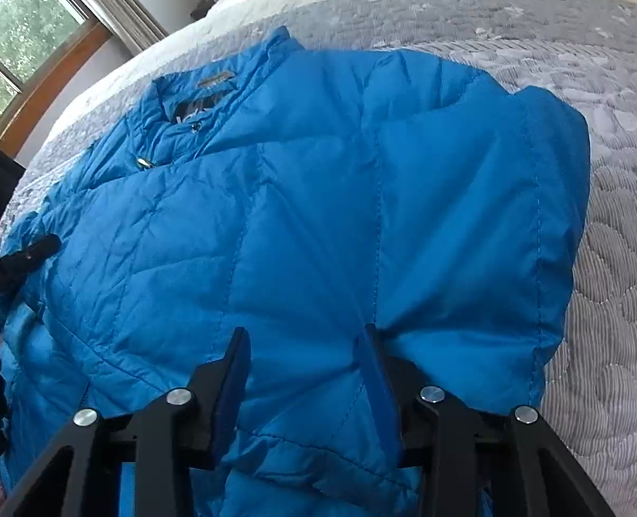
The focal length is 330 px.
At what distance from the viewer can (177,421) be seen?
0.216 ft

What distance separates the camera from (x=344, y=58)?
0.179 m

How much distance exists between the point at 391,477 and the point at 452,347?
1.88 inches

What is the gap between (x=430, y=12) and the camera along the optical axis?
204 millimetres

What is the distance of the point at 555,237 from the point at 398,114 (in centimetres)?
9.0

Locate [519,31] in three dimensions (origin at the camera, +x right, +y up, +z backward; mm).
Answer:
(153, 167, -164)

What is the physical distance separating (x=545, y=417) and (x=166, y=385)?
0.153m

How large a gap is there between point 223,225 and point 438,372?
0.355 feet

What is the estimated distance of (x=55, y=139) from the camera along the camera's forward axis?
486 mm

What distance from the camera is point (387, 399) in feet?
0.258

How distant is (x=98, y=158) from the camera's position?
0.861ft

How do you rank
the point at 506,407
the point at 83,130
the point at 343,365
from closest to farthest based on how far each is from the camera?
1. the point at 506,407
2. the point at 343,365
3. the point at 83,130

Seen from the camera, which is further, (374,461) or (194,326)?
(194,326)

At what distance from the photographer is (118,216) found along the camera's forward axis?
0.594 feet

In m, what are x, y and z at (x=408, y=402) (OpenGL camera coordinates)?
(0.023, -0.037, -0.075)

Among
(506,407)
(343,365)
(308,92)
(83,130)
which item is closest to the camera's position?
(506,407)

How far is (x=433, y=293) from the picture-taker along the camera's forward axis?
98 millimetres

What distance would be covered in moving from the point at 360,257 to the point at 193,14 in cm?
283.5

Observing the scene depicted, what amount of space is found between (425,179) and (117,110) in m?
0.442

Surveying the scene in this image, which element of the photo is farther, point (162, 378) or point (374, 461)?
point (162, 378)

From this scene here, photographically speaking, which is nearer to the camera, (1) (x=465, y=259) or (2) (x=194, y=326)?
(1) (x=465, y=259)

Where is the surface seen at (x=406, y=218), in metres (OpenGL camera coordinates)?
(0.031, 0.014, -0.111)

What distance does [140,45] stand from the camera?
4.788 ft
